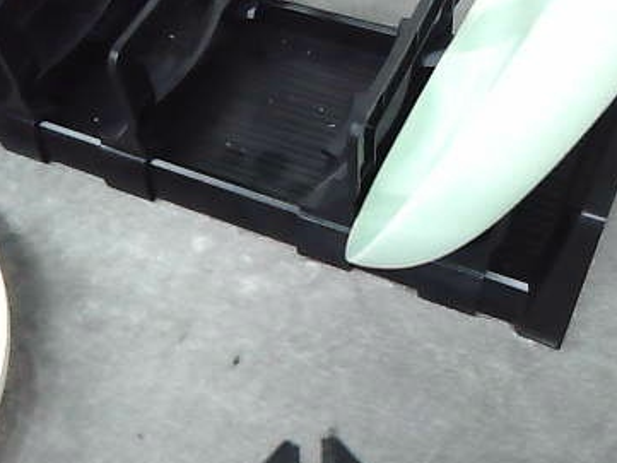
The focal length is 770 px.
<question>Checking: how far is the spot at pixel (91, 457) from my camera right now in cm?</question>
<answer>about 27.1 cm</answer>
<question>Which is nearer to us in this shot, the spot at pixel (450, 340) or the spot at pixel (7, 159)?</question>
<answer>the spot at pixel (450, 340)</answer>
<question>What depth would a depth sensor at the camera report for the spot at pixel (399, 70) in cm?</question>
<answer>about 27.1 cm</answer>
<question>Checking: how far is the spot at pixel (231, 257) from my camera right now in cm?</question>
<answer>about 31.2 cm</answer>
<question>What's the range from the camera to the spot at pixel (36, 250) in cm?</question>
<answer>about 32.4 cm</answer>
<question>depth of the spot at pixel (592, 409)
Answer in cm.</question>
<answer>about 26.2 cm</answer>
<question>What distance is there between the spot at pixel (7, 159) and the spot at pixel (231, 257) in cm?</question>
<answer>about 12.1 cm</answer>
